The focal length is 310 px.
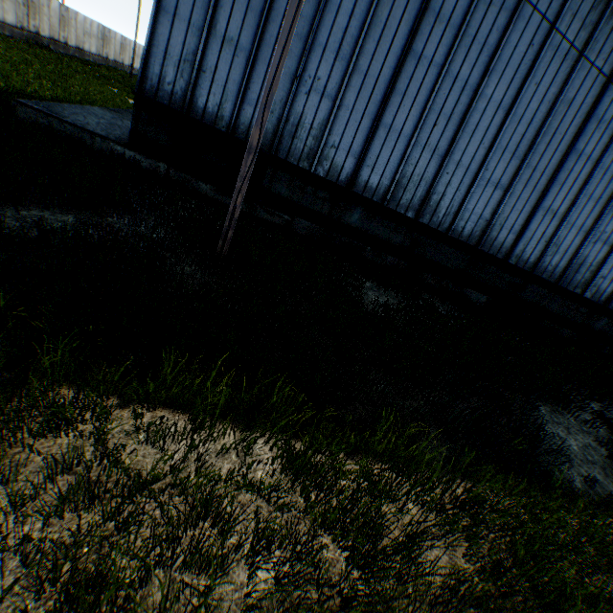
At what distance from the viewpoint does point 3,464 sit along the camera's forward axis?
2609 mm

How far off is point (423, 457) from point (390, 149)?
32.9ft

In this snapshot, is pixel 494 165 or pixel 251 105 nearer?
pixel 251 105

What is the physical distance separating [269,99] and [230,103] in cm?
543

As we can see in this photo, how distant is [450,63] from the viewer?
33.1ft

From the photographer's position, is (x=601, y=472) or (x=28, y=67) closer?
(x=601, y=472)

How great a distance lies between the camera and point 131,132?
9742mm

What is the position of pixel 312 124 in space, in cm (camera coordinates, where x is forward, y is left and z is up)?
(1014, -21, 604)

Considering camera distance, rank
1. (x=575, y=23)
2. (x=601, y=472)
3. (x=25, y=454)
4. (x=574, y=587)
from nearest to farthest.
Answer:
(x=25, y=454) → (x=574, y=587) → (x=601, y=472) → (x=575, y=23)

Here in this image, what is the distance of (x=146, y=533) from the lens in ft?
7.80

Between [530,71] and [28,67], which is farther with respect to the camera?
[28,67]

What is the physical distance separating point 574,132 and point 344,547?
604 inches

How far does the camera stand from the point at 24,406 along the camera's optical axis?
9.96 feet

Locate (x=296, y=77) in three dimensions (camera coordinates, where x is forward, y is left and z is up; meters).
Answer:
(9.66, 0.32, 7.23)

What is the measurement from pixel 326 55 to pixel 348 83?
1.04 m

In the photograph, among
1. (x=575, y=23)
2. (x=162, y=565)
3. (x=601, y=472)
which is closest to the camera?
(x=162, y=565)

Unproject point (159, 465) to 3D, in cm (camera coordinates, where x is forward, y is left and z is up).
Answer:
(286, 137, -149)

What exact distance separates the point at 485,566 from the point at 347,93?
1186cm

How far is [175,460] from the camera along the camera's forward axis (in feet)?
9.80

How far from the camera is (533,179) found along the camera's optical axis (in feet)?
38.2

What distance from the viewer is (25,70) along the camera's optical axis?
45.8 feet

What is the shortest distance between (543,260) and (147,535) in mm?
15656

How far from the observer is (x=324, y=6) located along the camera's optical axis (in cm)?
919
